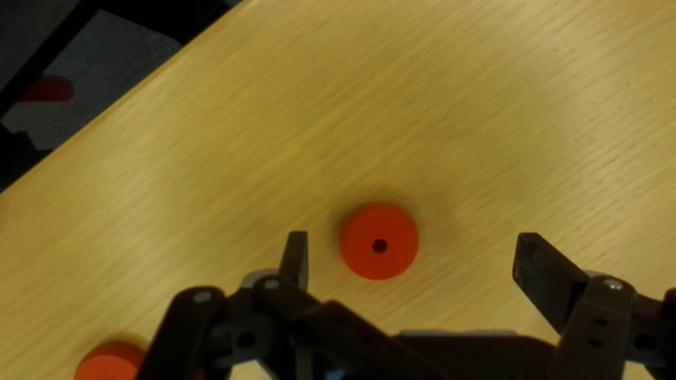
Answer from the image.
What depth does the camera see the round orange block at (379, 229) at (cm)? 17.7 cm
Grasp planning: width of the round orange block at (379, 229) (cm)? 3.7 cm
